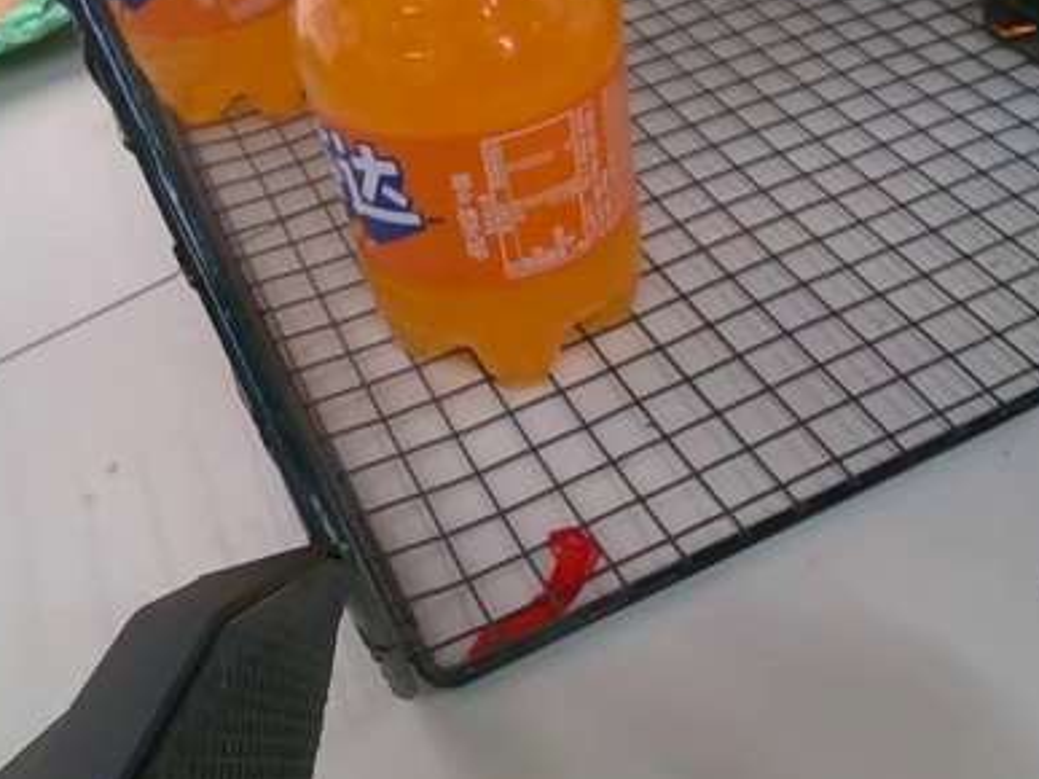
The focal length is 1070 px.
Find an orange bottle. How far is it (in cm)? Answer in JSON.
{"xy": [460, 28], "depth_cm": 18.3}
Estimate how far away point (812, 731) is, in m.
0.178
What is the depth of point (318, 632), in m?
0.096
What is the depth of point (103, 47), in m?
0.129
